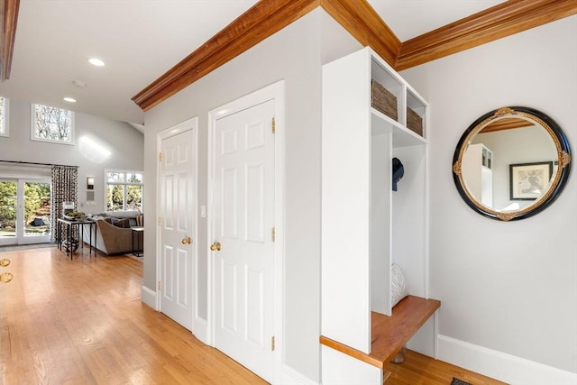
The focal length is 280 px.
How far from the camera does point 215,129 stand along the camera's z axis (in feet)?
8.38

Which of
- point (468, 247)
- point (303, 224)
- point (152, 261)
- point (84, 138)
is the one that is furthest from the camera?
point (84, 138)

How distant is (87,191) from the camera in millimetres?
9305

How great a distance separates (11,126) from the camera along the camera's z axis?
809cm

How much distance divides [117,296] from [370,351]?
3.69m

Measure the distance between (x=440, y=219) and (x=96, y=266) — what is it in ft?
20.5

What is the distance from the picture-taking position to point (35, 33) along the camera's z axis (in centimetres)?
229

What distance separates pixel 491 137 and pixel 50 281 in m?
6.20

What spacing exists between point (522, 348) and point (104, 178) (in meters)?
11.2

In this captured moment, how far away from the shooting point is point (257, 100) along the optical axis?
213 cm

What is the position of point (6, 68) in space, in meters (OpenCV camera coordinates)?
(-2.79, -1.22, 2.82)

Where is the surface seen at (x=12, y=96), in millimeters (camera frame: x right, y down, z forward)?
(-3580, -1238, 3682)

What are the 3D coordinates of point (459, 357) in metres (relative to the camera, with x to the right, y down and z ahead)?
(1.33, 1.28, 2.21)

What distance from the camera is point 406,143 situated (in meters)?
2.40

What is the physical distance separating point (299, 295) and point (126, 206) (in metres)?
10.4

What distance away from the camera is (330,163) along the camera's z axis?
1718 millimetres

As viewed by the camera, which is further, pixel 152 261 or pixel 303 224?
pixel 152 261

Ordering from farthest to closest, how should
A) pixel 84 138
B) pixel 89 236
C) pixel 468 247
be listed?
pixel 84 138 > pixel 89 236 > pixel 468 247

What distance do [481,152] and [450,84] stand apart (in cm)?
62

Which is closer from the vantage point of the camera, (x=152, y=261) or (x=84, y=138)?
(x=152, y=261)

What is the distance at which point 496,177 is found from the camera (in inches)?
83.3

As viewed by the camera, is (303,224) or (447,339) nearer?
(303,224)

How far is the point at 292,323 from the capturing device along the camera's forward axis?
1.89 meters
